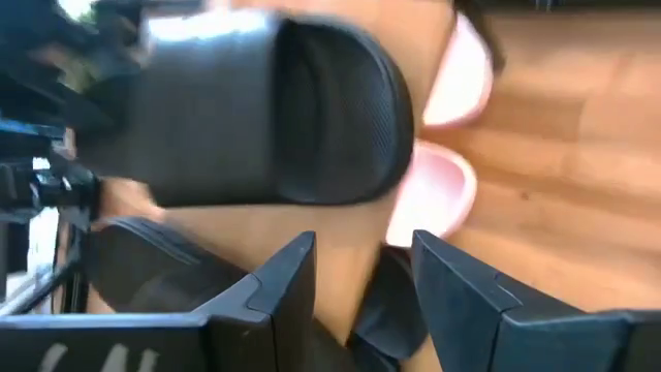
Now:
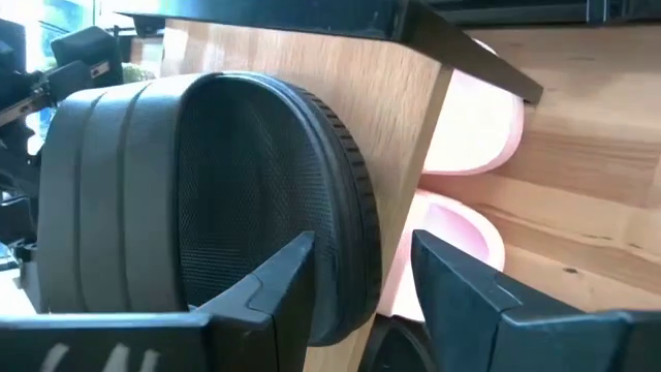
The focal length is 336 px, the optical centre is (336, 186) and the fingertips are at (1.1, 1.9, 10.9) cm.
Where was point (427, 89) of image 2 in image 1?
[441, 34]
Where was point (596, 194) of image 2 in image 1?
[542, 138]
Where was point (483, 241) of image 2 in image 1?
[463, 179]
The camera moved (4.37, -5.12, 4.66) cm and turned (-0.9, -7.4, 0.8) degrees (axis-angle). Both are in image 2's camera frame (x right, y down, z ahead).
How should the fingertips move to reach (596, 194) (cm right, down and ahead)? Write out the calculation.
Same point in image 1: (542, 138)
Lens distortion: small
Corrected for the turn = (542, 138) rotated by (0.9, 7.4, -0.8) degrees = (607, 124)
Shift in y = 124 - 194 = -70 px
Pixels from centre = 124 - 186 = -62 px
Depth = (focal length * move down - pixels from centre * move ahead) / shift = (336 * (-5.12) - (-62) * 4.66) / (-70) = (-1720.32 - (-288.92)) / (-70) = -1431.4 / (-70) = 20.4 cm
Right of the camera = (x - centre x) * depth / focal length = (596 - 336) * 20.4 / 336 = 15.8 cm
Down from the camera = (y - centre y) * depth / focal length = (194 - 186) * 20.4 / 336 = 0.5 cm
Offset = (right, down, depth) - fingertips = (15.8, 0.5, 20.4) - (1.1, 1.9, 10.9) = (14.7, -1.4, 9.5) cm
Would the fingertips close on that exact spot? no
